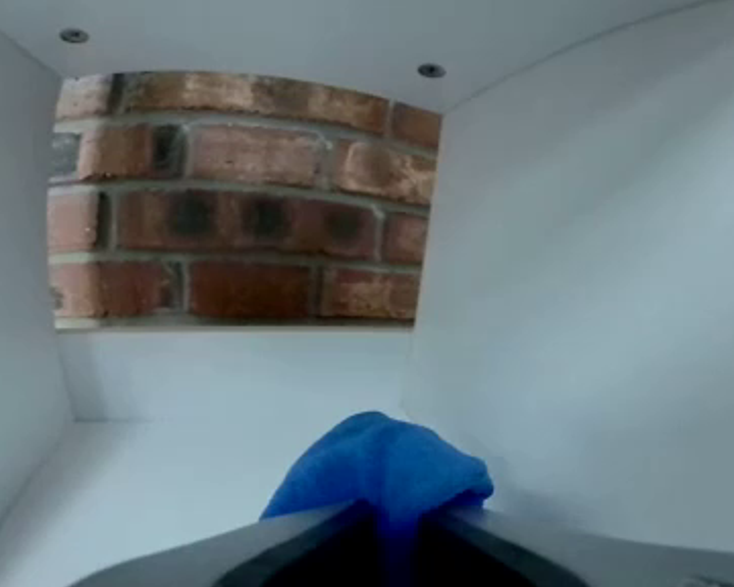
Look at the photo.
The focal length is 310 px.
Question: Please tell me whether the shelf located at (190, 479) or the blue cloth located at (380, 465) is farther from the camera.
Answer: The shelf

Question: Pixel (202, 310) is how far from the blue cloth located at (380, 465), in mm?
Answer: Approximately 236 mm

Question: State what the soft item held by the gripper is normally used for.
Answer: A cloth like this is normally used for wiping and cleaning surfaces.

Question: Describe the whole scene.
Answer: A gripper at the bottom of the view holds a bunched-up blue cloth inside a white, box-like compartment. The compartment's back is partly open, showing a wall of reddish-brown bricks with pale mortar. Two screw heads are visible in the white panel at the top.

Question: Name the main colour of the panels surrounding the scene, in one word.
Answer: White

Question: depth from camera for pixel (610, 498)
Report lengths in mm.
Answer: Approximately 78 mm

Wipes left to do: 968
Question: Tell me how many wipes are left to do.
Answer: There are 968 wipes left to do.

